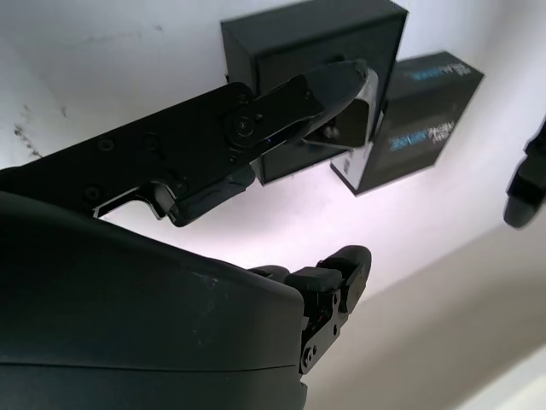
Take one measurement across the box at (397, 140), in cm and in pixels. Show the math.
Actual size ≈ 12.1 cm
Edges: (363, 192), (453, 57)
Size in the image = √((453 - 363)² + (192 - 57)²) = 162 px
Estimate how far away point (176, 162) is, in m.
0.08
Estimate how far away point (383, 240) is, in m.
0.54
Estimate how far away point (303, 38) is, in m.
0.15
